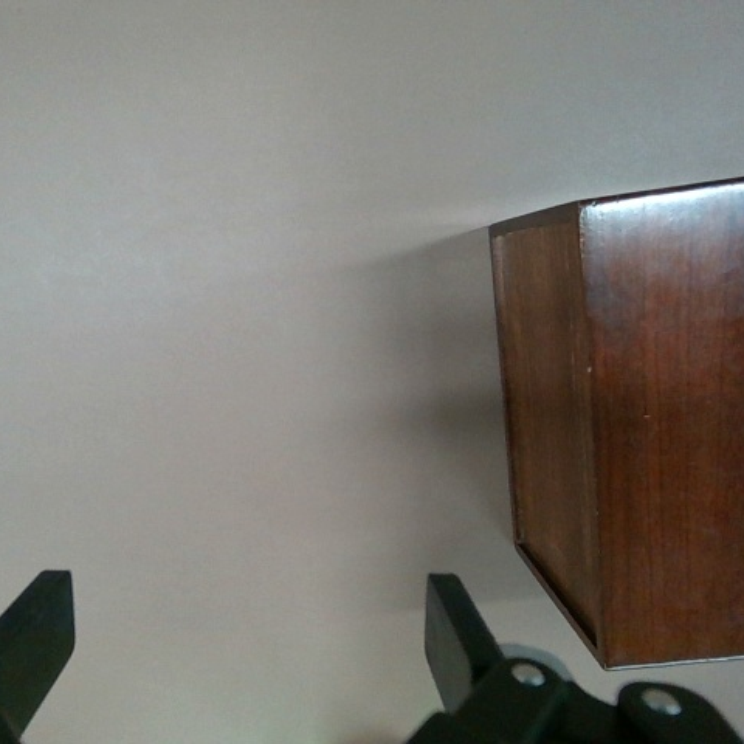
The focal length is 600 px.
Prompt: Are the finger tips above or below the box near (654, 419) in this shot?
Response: In the shot, the finger tips are below the box near (654, 419).

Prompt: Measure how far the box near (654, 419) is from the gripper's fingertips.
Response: Around 36.5 centimetres, I'd say.

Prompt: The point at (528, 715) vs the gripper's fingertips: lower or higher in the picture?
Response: The point at (528, 715) is lower in the picture.

